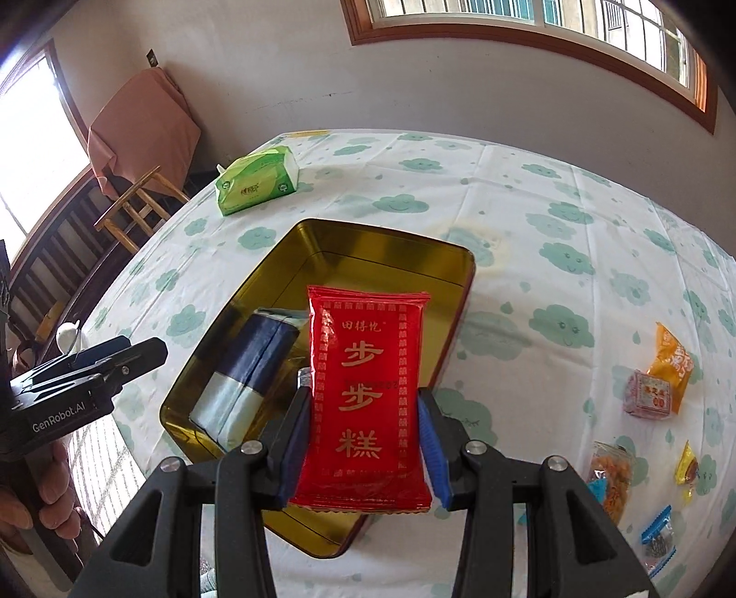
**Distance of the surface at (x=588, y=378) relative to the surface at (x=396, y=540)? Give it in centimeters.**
Estimated: 19.4 centimeters.

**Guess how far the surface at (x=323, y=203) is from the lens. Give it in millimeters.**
About 370 millimeters.

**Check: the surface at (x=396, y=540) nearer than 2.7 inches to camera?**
No.

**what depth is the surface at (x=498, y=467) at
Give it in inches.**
Around 2.6 inches.

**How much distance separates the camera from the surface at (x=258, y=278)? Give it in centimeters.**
Close to 24.6 centimeters.

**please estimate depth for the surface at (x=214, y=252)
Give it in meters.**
It's 0.363 meters away.

